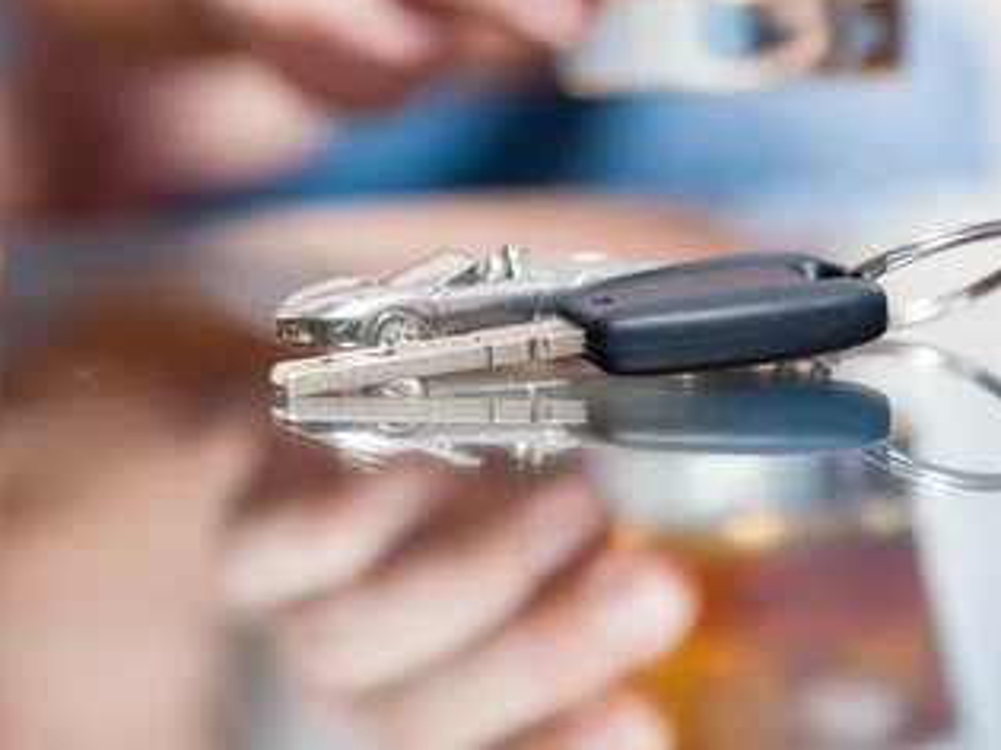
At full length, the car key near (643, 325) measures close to 0.07 meters.
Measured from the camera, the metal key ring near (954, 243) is 0.47 meters away.
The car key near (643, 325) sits 0.43 meters from the camera.
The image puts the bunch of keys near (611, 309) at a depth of 0.44 meters.
